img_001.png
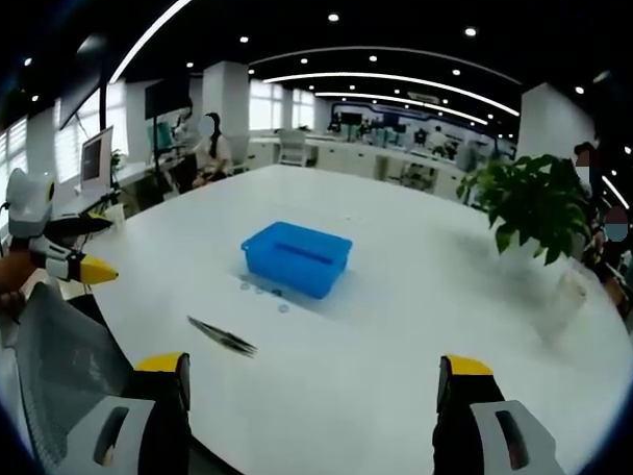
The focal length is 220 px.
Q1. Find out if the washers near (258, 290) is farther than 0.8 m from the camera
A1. No

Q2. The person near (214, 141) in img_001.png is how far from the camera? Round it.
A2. Approx. 1.90 m

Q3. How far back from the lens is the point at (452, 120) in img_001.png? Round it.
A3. Approx. 4.39 m

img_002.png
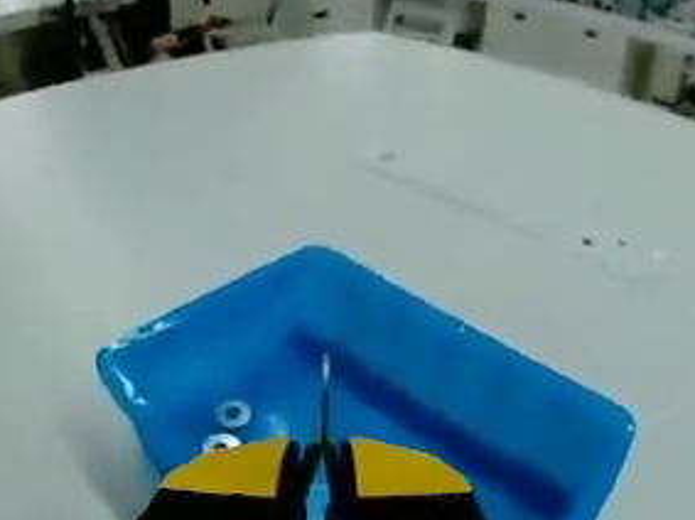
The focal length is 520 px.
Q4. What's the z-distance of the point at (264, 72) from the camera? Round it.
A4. Approx. 0.71 m

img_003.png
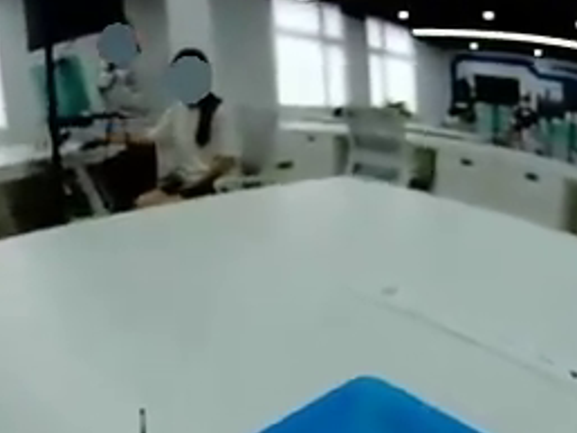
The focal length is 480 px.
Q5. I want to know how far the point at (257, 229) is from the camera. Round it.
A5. Approx. 0.65 m

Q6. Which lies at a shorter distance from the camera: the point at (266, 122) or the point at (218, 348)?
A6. The point at (218, 348)

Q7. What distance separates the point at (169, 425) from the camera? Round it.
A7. Approx. 0.24 m

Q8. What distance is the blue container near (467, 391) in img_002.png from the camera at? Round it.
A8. Approx. 0.21 m

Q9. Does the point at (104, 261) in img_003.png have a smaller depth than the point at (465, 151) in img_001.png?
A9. Yes

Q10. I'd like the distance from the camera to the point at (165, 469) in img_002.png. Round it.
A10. Approx. 0.18 m

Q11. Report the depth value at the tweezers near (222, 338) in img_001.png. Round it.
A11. Approx. 0.25 m

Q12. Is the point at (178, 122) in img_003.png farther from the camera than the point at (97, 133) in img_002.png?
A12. Yes

